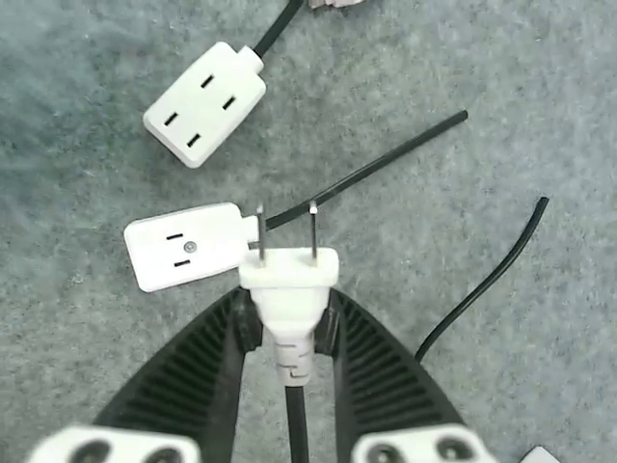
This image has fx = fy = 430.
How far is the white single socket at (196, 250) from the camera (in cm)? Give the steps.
Actual size ≈ 3.1 cm
Edge pixels: (186, 210), (204, 278)
Size in the image = √((204 − 186)² + (278 − 210)²) = 70 px
Distance = focal length × actual size ÷ size in the image = 430 × 3.1 ÷ 70 = 19.0 cm
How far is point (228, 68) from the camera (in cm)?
18.5
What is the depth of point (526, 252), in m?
0.247
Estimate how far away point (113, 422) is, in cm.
7.8
